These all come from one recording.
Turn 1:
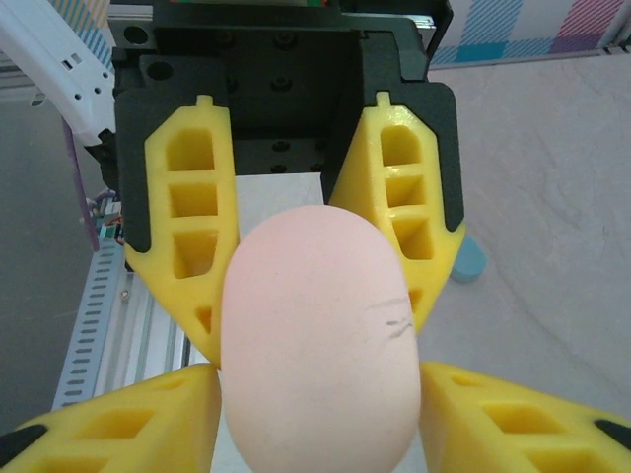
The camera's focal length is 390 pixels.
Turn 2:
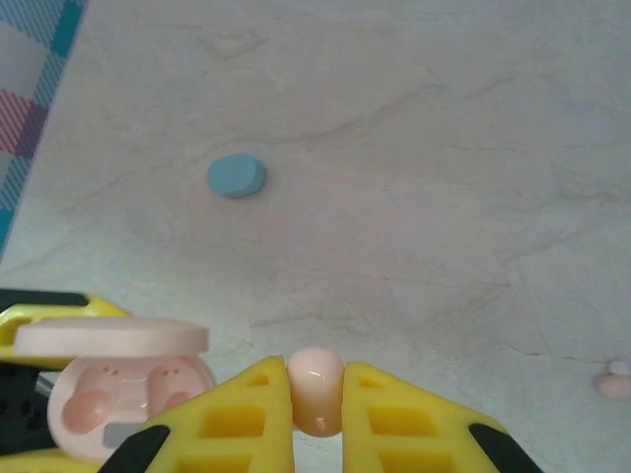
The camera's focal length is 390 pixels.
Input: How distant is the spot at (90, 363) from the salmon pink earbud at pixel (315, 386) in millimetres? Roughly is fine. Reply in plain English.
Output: Roughly 102 mm in a straight line.
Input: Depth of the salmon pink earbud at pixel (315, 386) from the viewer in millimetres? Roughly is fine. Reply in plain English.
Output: About 82 mm from the camera.
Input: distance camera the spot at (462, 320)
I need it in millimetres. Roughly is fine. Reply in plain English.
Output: It's about 313 mm away.
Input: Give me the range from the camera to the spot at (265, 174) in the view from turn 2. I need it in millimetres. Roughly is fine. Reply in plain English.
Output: Looks like 402 mm.
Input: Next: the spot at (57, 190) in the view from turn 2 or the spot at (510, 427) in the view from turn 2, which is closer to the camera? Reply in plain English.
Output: That would be the spot at (510, 427) in the view from turn 2.
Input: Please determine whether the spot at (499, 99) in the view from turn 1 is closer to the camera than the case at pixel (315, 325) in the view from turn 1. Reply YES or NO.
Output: NO
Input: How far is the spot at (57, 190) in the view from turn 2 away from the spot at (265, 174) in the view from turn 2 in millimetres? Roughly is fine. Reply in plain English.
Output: Best guess: 325 mm.
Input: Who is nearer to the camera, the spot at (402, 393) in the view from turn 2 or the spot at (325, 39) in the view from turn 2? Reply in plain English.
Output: The spot at (402, 393) in the view from turn 2 sits closer.
